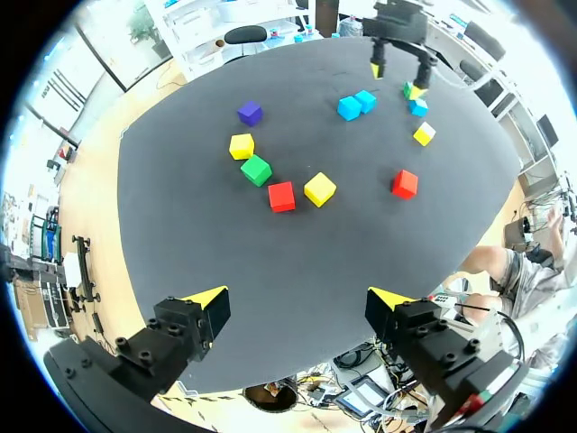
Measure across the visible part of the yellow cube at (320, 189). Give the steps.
Real size ≈ 3.3 cm
Edges: (310, 179), (328, 197)
Size in pixels = √((328 - 310)² + (197 - 179)²) = 25 px
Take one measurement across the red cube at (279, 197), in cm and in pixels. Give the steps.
Real size ≈ 3.0 cm
Edges: (270, 199), (293, 195)
Size in pixels = √((293 - 270)² + (199 - 195)²) = 23 px
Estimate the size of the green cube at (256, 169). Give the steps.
Real size ≈ 3.2 cm
Edges: (248, 178), (265, 162)
Size in pixels = √((265 - 248)² + (178 - 162)²) = 23 px
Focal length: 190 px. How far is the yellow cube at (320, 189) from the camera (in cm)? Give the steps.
Distance from the camera = focal length × real size / size in pixels = 190 × 3.3 / 25 = 25.1 cm
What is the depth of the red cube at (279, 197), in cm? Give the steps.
Distance from the camera = focal length × real size / size in pixels = 190 × 3.0 / 23 = 24.8 cm
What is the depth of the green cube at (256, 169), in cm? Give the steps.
Distance from the camera = focal length × real size / size in pixels = 190 × 3.2 / 23 = 26.4 cm
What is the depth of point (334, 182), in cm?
27.4
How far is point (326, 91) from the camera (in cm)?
31.9
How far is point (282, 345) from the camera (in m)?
0.226
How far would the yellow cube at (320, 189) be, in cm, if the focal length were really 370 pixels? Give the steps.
Distance from the camera = focal length × real size / size in pixels = 370 × 3.3 / 25 = 48.8 cm
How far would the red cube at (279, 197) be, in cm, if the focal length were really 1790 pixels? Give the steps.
Distance from the camera = focal length × real size / size in pixels = 1790 × 3.0 / 23 = 233.5 cm
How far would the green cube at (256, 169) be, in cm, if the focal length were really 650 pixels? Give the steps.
Distance from the camera = focal length × real size / size in pixels = 650 × 3.2 / 23 = 90.4 cm
